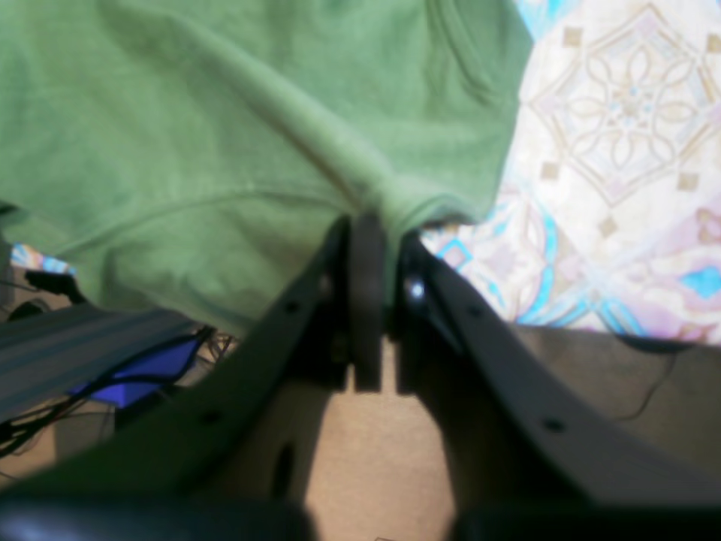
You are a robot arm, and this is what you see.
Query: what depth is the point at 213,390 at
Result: Roughly 6.4cm.
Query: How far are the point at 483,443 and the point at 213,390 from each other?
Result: Roughly 4.4cm.
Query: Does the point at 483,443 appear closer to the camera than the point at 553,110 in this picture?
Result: Yes.
